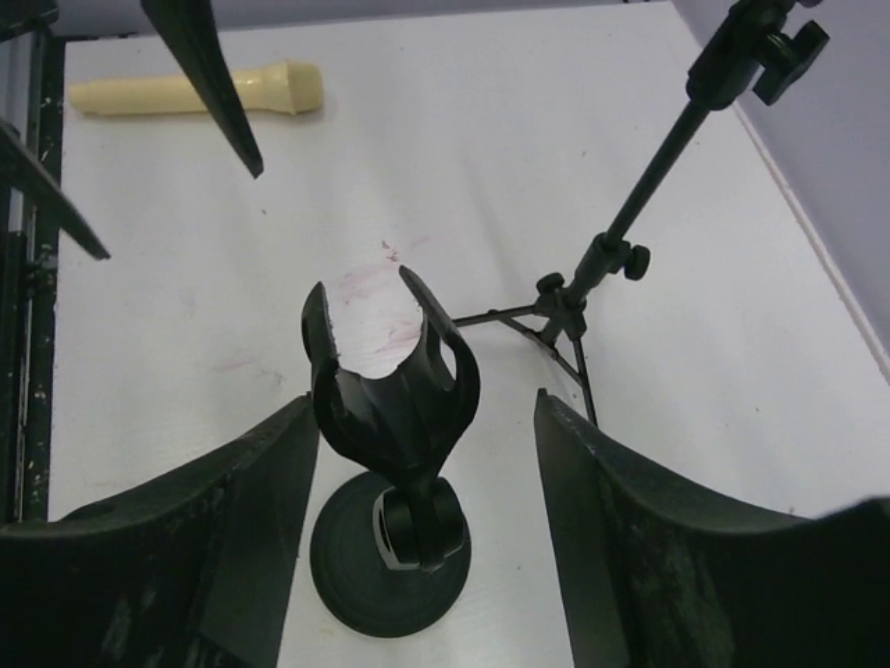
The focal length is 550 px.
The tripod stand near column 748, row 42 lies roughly 0.174 m from the fingertips.
